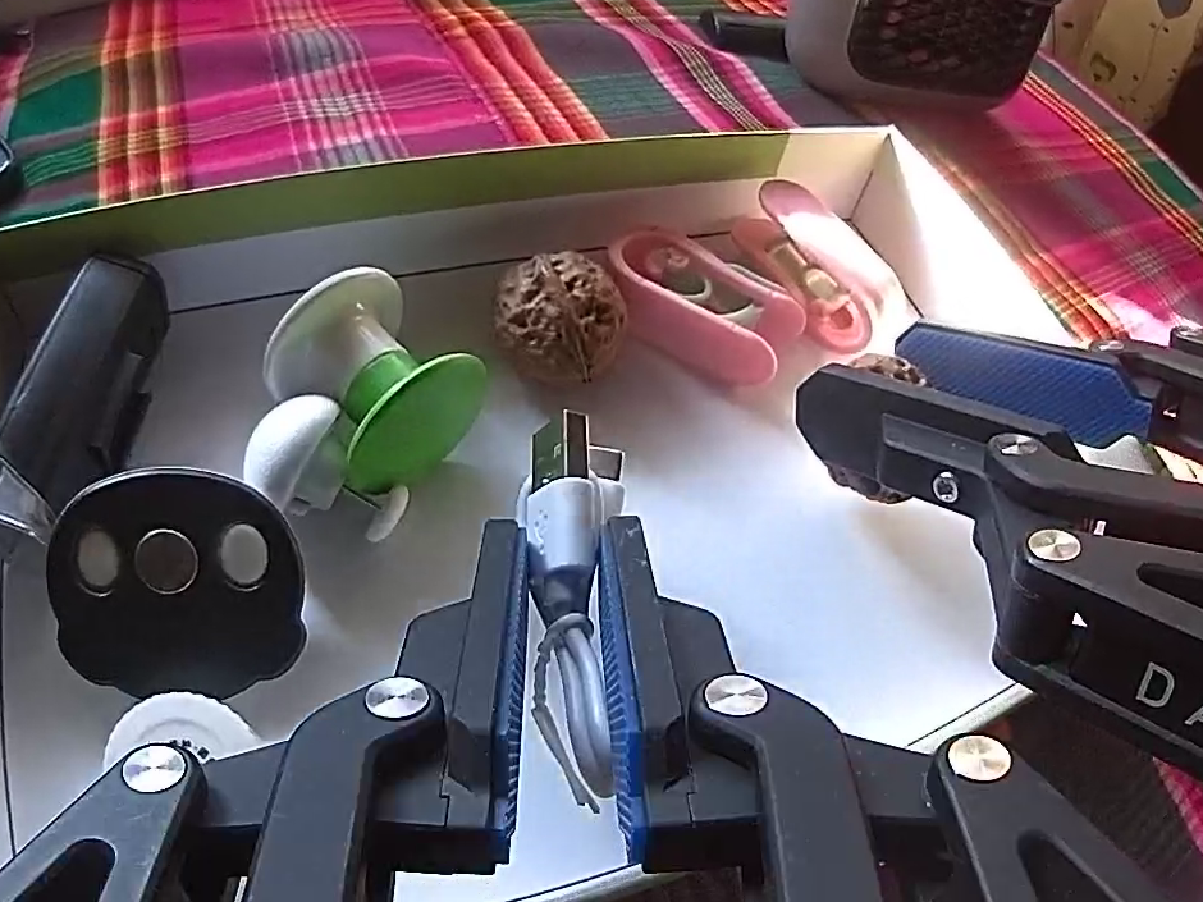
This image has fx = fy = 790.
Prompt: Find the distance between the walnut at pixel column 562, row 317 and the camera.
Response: Its depth is about 6.4 inches.

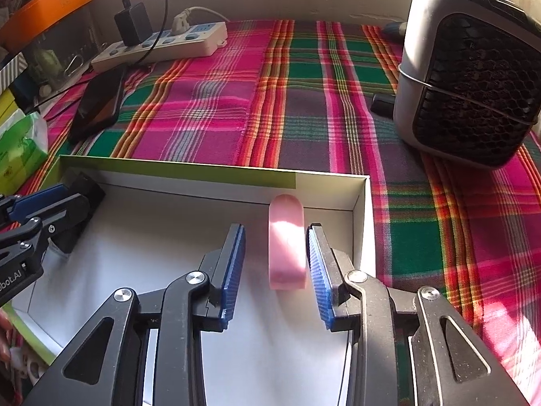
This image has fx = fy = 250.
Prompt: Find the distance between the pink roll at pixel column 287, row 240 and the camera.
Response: Its depth is about 4.4 inches.

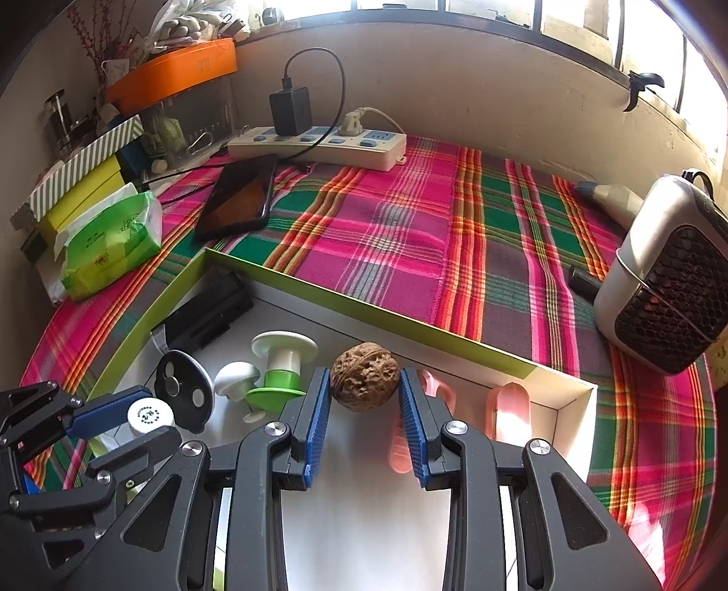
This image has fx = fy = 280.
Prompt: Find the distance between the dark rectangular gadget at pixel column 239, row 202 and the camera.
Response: Its depth is about 9.6 inches.

